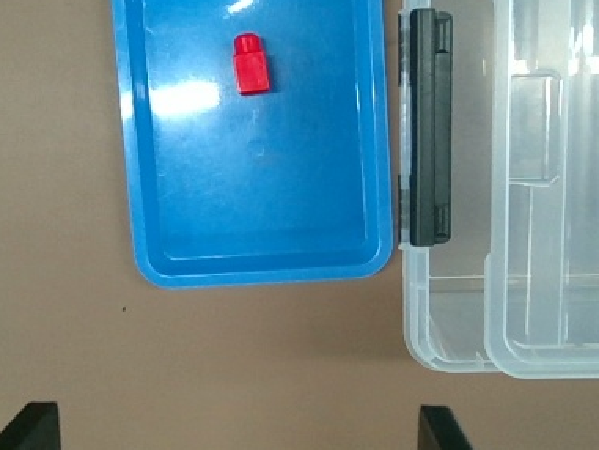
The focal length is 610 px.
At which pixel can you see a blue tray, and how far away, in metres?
(146, 221), 0.615 metres

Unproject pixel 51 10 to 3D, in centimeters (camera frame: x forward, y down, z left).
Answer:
(60.4, -21.9, 25.3)

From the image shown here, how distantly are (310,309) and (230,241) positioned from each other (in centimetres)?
11.1

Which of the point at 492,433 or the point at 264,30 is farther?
the point at 492,433

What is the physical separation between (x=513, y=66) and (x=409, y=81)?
0.235 ft

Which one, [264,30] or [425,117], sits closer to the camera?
[425,117]

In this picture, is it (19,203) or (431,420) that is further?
(19,203)

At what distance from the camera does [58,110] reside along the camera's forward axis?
61.8cm

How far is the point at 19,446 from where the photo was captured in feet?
0.414

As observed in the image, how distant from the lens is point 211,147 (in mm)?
628

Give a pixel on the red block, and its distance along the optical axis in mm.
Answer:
(249, 65), 584 mm

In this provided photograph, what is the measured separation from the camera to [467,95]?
0.624 m

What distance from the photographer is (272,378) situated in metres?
0.661

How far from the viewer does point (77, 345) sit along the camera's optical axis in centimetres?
65.2

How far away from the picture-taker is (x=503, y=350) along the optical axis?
461 mm

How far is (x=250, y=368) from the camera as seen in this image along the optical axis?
0.659 metres

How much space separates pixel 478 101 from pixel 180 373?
16.74 inches

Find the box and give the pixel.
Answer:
[437, 317]

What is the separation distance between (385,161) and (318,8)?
16.8 centimetres

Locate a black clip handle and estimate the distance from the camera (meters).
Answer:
[429, 128], 0.448 meters

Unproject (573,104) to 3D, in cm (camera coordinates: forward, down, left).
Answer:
(44.0, -8.6, -19.5)
